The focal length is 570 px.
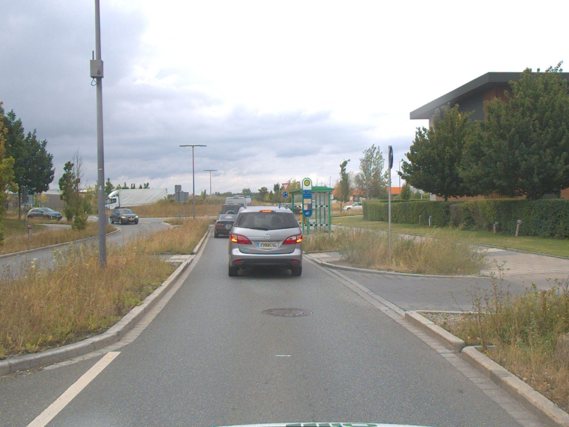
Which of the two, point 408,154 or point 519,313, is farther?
point 408,154

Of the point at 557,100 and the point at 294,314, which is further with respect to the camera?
the point at 557,100

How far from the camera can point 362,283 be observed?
39.1 ft

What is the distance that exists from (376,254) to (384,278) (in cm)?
315

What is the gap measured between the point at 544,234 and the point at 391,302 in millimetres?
14229

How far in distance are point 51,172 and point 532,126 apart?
4245cm

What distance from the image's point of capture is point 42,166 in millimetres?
50231

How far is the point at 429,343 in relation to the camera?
6.62m

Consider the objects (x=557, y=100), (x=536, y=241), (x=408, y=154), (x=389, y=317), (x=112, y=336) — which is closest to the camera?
(x=112, y=336)

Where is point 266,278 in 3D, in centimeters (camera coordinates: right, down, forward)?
(-41, 142, 1319)

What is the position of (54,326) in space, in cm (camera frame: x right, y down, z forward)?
(-257, 121, 650)

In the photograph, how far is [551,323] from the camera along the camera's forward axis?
6.92m

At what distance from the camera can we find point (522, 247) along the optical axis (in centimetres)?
1701

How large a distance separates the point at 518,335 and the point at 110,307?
5132mm

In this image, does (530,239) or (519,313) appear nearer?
(519,313)

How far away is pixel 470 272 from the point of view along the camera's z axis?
12.9m

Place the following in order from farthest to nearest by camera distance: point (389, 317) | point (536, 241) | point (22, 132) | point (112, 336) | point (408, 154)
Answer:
1. point (22, 132)
2. point (408, 154)
3. point (536, 241)
4. point (389, 317)
5. point (112, 336)

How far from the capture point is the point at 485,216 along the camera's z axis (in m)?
26.9

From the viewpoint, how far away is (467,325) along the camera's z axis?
721 centimetres

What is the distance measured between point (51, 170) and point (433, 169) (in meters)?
36.2

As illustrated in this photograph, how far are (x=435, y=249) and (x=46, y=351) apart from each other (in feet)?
36.6

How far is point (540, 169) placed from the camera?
21110 millimetres

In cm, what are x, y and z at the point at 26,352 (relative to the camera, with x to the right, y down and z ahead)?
(-251, 129, 567)
